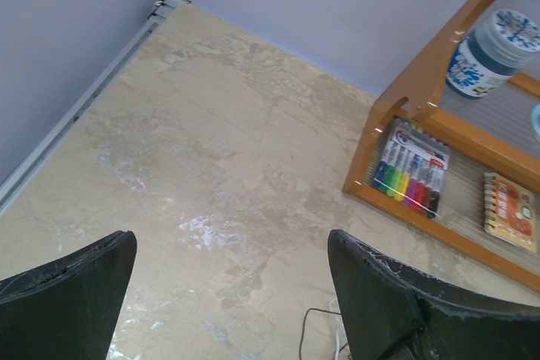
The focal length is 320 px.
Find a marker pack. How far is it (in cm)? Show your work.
Pixel: (409, 178)
Edges: (381, 156), (444, 179)
Span in pixels = sqrt((444 - 381)**2 + (179 - 156)**2) = 67 px
True span ~ 10.2 cm
Depth = focal length * true span / span in pixels = 320 * 10.2 / 67 = 48.7 cm
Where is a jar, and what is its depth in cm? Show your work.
Pixel: (503, 44)
Edges: (471, 31), (510, 76)
Span in pixels = sqrt((510 - 471)**2 + (76 - 31)**2) = 60 px
True span ~ 6.2 cm
Depth = focal length * true span / span in pixels = 320 * 6.2 / 60 = 33.1 cm
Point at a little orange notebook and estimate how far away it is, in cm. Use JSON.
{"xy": [510, 206], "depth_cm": 48.2}
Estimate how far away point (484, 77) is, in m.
0.340
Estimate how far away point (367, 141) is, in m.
0.466
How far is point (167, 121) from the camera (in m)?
0.455
